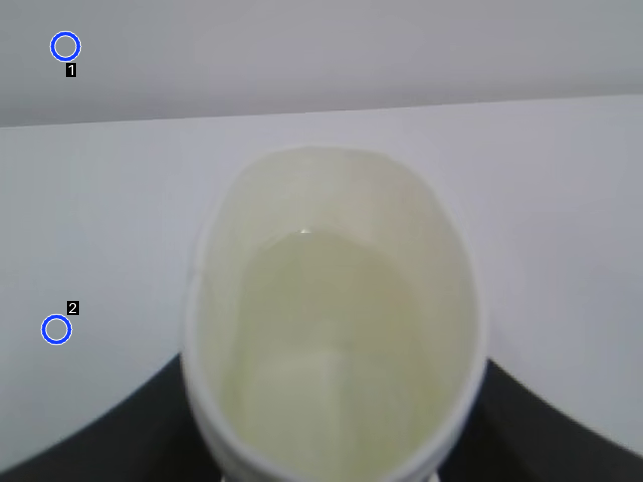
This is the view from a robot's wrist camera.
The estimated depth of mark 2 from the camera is 169 millimeters.
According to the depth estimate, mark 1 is 298 millimeters from the camera.
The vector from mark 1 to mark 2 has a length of 202 millimeters.
